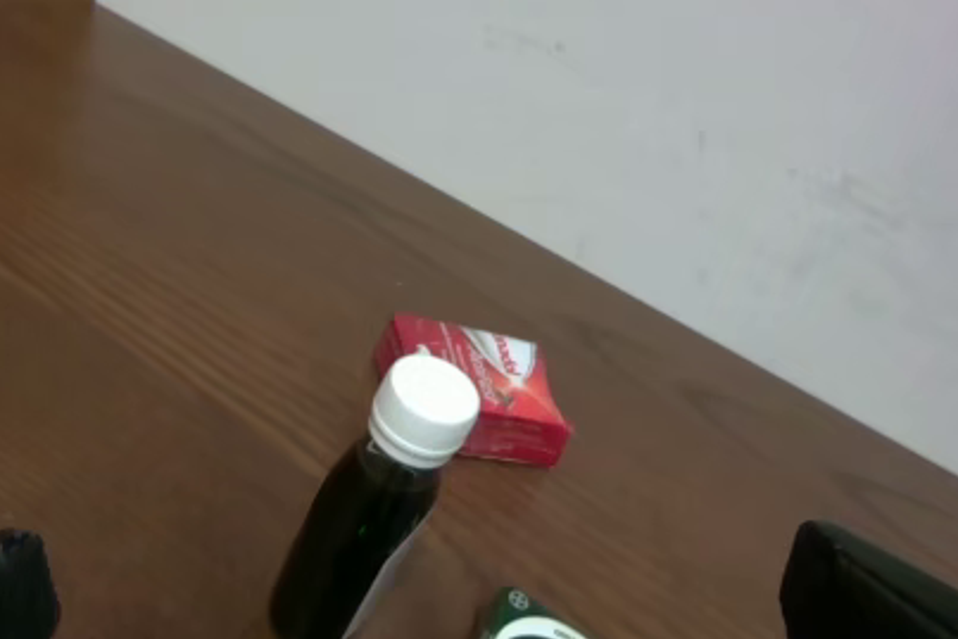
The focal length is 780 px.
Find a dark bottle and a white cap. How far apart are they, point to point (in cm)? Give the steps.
Dark bottle: at (376, 497), depth ≈ 22.9 cm
White cap: at (424, 414), depth ≈ 21.7 cm
Gap across the image ≈ 3.0 cm
Depth gap = 22.9 - 21.7 = 1.2 cm
Straight-line distance = √(gap across the image² + depth gap²) = √(3.0² + 1.2²) = 3.2 cm
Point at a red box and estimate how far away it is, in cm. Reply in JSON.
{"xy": [524, 431], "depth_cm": 37.6}
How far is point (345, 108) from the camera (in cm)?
66.5
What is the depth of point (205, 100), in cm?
63.2
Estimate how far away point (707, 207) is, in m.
0.579
